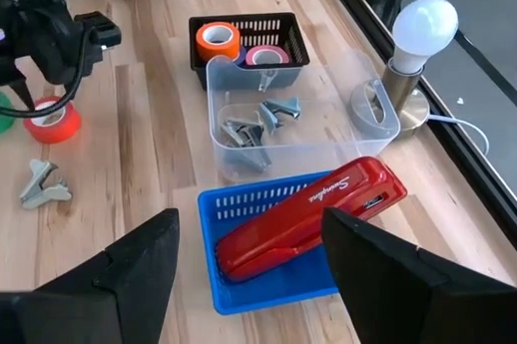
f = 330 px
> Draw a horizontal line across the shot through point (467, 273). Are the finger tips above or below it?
above
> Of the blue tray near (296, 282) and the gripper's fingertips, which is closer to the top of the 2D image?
the gripper's fingertips
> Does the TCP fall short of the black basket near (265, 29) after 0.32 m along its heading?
yes
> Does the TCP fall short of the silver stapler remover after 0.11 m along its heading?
yes
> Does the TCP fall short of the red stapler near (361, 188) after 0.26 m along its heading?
no
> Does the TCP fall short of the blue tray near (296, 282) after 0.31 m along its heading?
no
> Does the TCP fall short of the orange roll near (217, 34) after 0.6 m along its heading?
no
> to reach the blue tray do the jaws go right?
yes
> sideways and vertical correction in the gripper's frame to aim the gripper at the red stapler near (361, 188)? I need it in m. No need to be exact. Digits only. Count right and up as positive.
(0.09, -0.05)
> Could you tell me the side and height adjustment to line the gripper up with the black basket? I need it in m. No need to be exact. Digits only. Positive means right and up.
(0.05, 0.07)
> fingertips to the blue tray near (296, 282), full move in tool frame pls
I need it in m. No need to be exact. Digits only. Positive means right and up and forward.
(0.06, -0.17, 0.16)
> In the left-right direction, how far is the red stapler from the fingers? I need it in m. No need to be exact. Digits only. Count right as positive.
0.09
